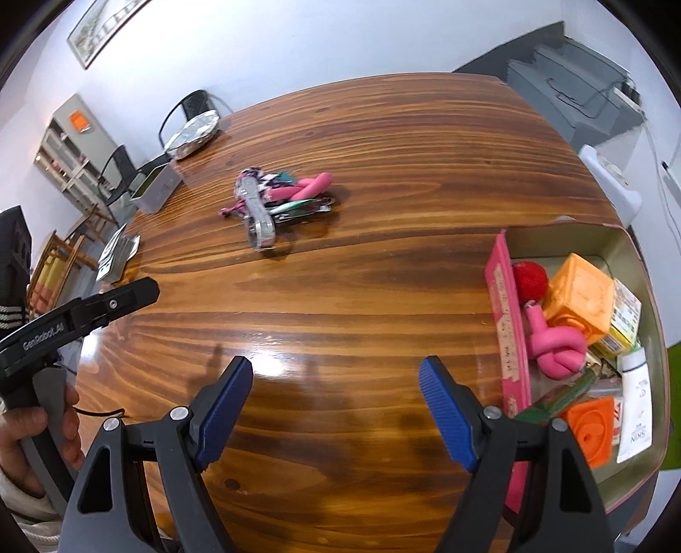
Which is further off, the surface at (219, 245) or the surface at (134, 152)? The surface at (134, 152)
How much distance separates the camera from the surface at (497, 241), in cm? Approximately 17.7 centimeters
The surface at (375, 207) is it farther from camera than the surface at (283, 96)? No
